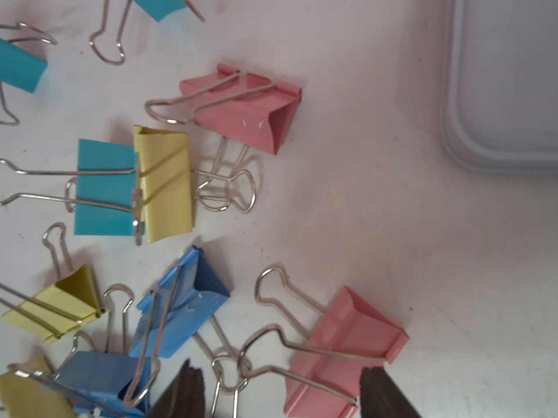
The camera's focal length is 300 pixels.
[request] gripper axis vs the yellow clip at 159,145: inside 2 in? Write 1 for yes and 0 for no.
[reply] 0
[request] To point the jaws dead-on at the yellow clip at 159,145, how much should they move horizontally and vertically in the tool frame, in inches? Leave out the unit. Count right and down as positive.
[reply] -2.6, -2.0
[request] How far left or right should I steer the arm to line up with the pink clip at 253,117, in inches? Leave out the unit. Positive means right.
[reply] -0.7
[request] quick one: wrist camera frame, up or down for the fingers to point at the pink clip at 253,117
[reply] up
